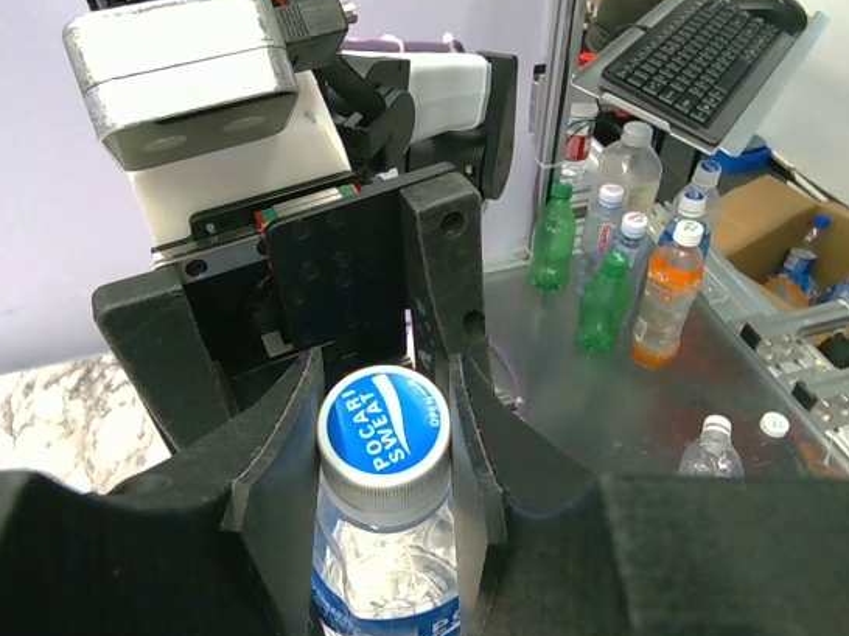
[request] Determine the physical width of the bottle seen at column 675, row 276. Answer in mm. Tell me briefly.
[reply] Looks like 58 millimeters.
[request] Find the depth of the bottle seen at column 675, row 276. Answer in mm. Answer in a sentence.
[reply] It's 725 millimeters away.
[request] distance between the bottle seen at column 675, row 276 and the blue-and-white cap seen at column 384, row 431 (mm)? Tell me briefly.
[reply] Best guess: 680 millimeters.
